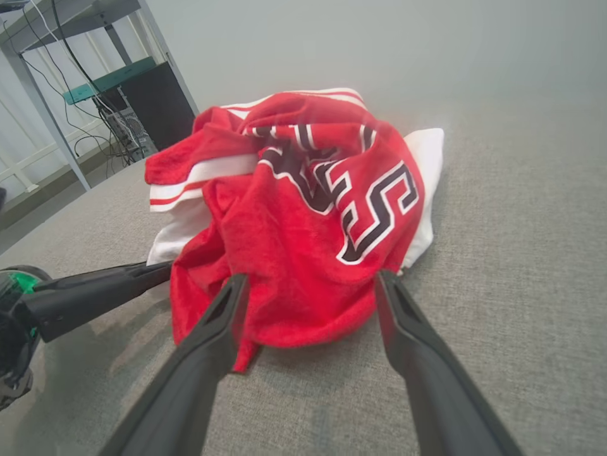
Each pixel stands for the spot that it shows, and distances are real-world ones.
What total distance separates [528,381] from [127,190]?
1.604 feet

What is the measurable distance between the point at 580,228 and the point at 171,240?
9.10 inches

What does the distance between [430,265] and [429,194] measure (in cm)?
4.0

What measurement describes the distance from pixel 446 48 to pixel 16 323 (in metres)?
0.706

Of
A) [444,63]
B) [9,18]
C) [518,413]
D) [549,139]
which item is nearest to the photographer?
[518,413]

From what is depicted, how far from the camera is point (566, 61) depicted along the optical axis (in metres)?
0.524

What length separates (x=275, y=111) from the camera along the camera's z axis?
0.529 ft

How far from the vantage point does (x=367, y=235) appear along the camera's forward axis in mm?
138

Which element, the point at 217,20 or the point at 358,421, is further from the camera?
the point at 217,20

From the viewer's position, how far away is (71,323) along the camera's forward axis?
16.9 cm

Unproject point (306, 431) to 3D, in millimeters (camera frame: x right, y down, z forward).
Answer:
(1, 90, 130)

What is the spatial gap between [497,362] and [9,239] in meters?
2.237

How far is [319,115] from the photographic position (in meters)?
0.156

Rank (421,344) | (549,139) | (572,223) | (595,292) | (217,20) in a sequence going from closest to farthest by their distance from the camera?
1. (421,344)
2. (595,292)
3. (572,223)
4. (549,139)
5. (217,20)

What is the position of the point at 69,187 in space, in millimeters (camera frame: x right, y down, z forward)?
(-1490, -258, 2006)

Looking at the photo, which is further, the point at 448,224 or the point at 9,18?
the point at 9,18

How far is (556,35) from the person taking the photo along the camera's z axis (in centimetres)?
51.1

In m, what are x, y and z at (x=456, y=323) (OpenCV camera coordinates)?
(0.072, 0.044, 0.141)

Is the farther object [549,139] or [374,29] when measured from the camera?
[374,29]

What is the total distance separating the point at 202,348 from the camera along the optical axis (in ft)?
0.238

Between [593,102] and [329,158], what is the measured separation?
0.288m

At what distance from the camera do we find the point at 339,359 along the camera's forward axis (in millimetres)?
148

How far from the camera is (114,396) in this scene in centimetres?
18.3
